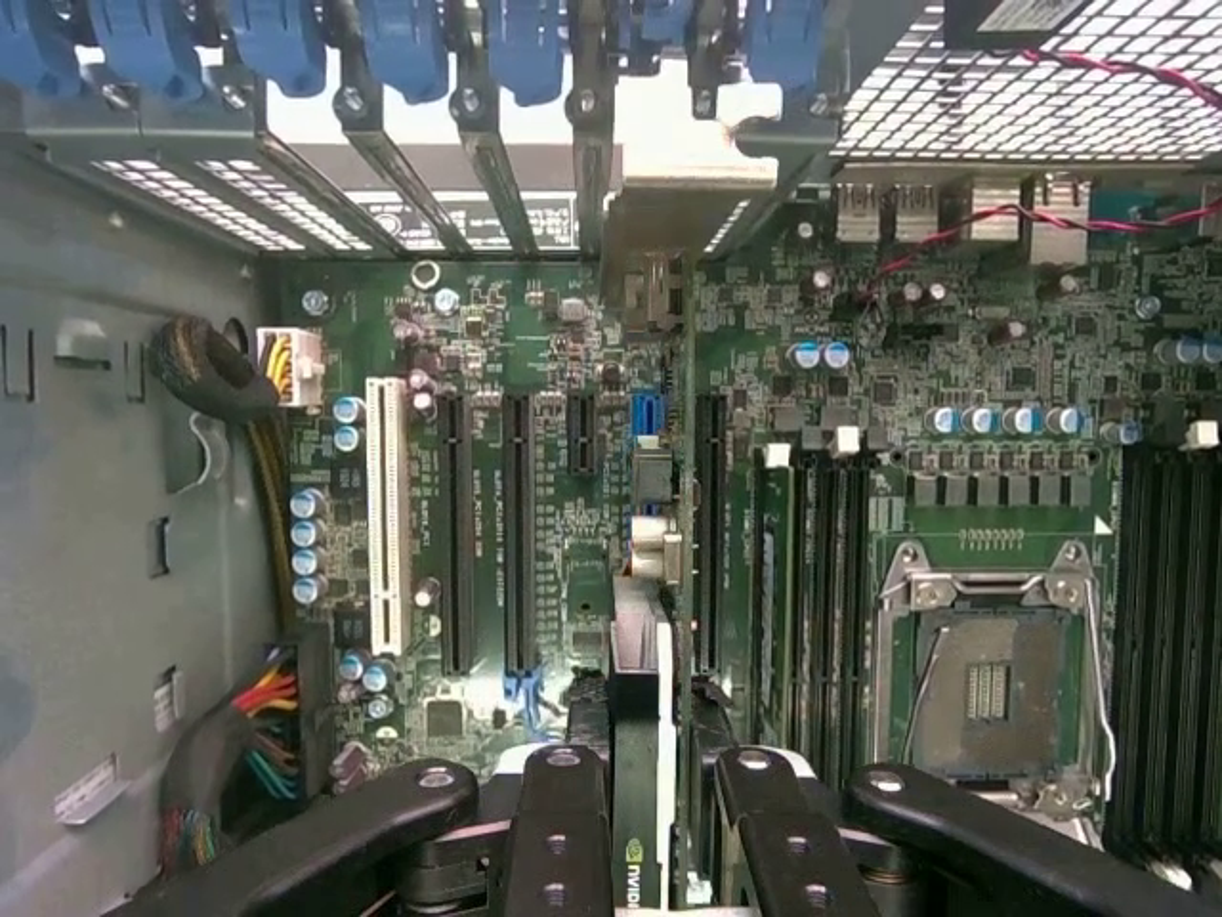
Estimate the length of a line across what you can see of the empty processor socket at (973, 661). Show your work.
Actual span ≈ 7.5 cm
Edge pixels: (873, 661), (1091, 661)
Span in the image = 1091 - 873 = 218 px
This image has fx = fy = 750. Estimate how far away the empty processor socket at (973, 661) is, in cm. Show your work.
Distance from the camera = focal length · actual span / span in the image = 750 · 7.5 / 218 = 25.8 cm
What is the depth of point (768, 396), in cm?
24.4
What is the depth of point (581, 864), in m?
0.079
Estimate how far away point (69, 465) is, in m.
0.154
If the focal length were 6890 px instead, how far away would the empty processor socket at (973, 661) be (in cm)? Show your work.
Distance from the camera = focal length · actual span / span in the image = 6890 · 7.5 / 218 = 237.0 cm
